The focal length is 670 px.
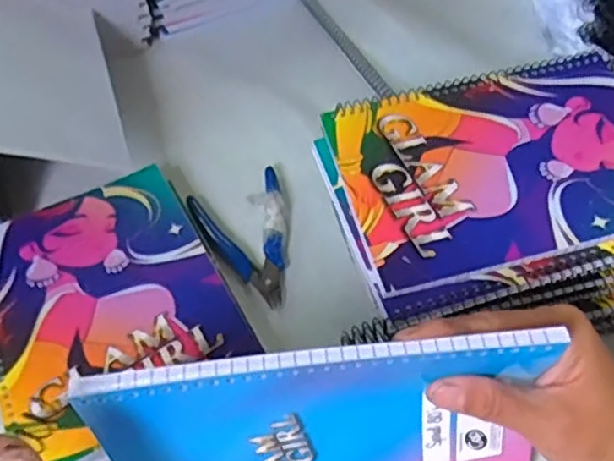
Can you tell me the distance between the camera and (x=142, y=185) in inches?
19.85

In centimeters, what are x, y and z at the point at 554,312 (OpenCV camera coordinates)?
(10.6, 3.5, 28.0)

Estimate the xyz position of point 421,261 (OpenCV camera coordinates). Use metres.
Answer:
(0.062, 0.017, 0.358)

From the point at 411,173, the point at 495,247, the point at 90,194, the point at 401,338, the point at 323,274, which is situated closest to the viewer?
the point at 401,338

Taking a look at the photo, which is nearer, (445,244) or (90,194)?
(445,244)

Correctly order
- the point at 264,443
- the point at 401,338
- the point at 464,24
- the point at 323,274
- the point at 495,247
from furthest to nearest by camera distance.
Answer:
1. the point at 464,24
2. the point at 323,274
3. the point at 495,247
4. the point at 264,443
5. the point at 401,338

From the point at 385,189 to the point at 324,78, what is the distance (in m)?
0.242

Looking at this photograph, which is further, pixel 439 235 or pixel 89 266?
pixel 89 266

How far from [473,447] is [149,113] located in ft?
1.351

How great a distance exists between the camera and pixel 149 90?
2.047ft

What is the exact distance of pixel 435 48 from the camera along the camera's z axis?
617mm

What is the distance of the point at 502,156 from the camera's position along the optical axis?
402 millimetres

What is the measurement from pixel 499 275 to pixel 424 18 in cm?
38.1

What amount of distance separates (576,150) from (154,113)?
0.367 meters

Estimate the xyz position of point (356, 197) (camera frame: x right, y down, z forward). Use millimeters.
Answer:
(29, -19, 392)

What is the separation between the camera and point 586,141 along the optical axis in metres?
0.401

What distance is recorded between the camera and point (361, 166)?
0.407m

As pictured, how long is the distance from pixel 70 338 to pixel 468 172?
0.864 feet

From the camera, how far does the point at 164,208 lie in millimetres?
487

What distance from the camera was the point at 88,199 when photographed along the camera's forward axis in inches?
19.75

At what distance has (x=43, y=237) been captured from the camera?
481 mm

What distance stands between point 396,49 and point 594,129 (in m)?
0.255

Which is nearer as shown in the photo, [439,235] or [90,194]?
[439,235]
